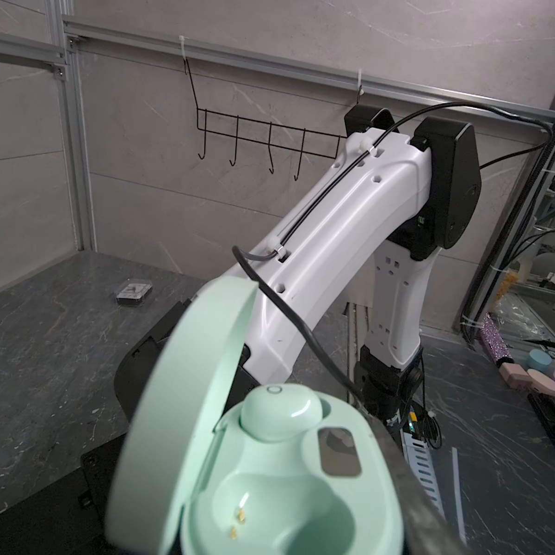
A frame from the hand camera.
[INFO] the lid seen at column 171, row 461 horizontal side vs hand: left
